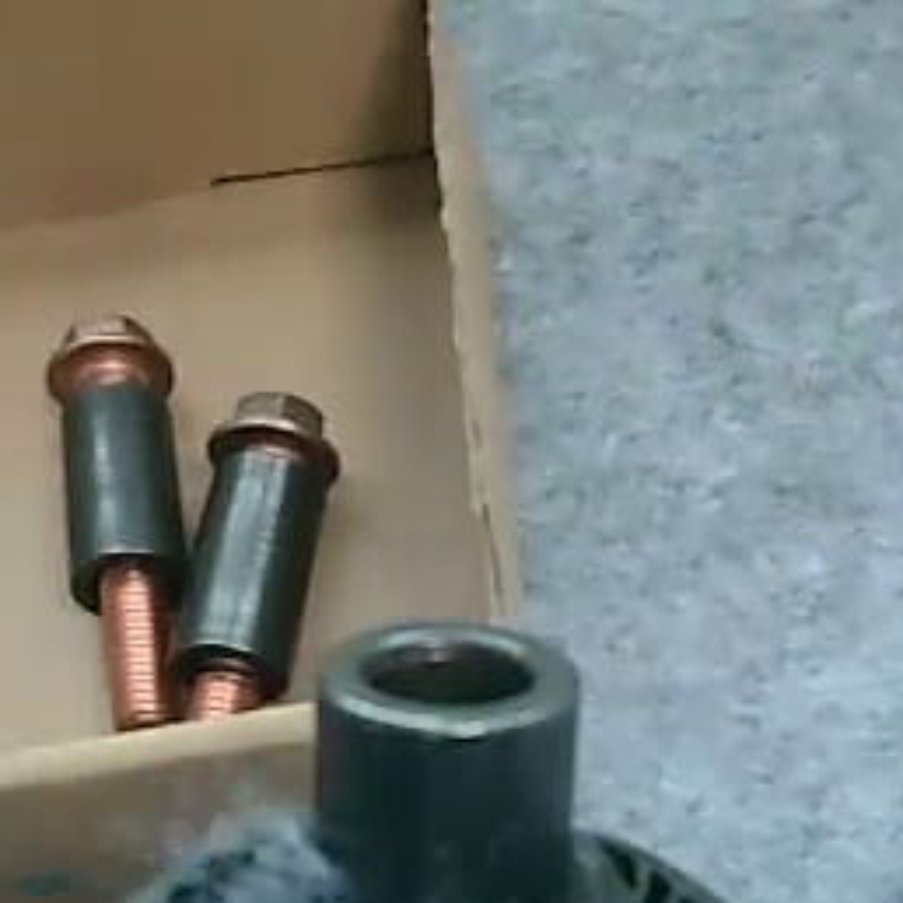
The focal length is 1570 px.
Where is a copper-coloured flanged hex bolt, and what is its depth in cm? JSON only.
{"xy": [113, 369], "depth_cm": 25.7}
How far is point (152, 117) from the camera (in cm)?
28.4
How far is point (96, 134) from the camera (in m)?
0.286
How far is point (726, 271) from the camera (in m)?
0.272
